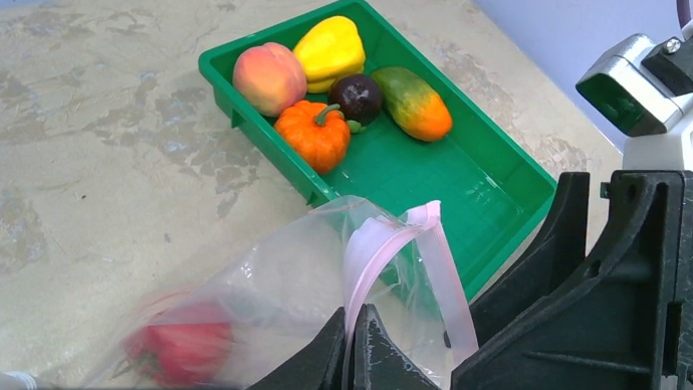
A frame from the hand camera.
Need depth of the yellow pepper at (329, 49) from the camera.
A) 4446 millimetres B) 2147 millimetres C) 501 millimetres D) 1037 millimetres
C)
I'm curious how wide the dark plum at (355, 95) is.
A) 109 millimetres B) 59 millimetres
B)
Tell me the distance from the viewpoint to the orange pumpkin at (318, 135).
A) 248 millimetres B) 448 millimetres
B)
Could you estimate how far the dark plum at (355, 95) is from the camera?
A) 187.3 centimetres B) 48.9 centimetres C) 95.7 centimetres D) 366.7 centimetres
B)
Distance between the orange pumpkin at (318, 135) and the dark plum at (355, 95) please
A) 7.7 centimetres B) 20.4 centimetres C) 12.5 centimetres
A)
